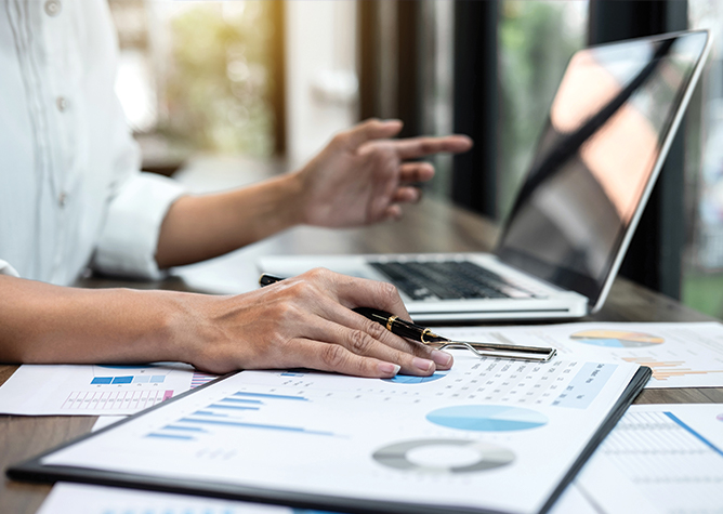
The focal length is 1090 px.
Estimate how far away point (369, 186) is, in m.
1.12
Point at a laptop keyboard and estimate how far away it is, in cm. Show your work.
Position in the image: (449, 280)
Edge pixels: (369, 263), (538, 295)
Span in pixels = √((538 - 369)² + (295 - 263)²) = 172 px
True span ≈ 14.6 cm
Distance from the camera = focal length · true span / span in pixels = 1090 · 14.6 / 172 = 92.5 cm
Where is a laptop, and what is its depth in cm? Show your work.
Position in the image: (556, 196)
Edge pixels: (417, 319), (709, 43)
Span in pixels = √((709 - 417)² + (319 - 43)²) = 402 px
True span ≈ 33.8 cm
Distance from the camera = focal length · true span / span in pixels = 1090 · 33.8 / 402 = 91.6 cm
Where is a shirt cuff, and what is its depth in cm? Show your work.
Position in the image: (135, 226)
Edge pixels: (116, 274), (157, 175)
Span in pixels = √((157 - 116)² + (274 - 175)²) = 107 px
True span ≈ 10.4 cm
Distance from the camera = focal length · true span / span in pixels = 1090 · 10.4 / 107 = 105.9 cm
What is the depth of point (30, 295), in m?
0.75
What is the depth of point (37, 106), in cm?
94.4
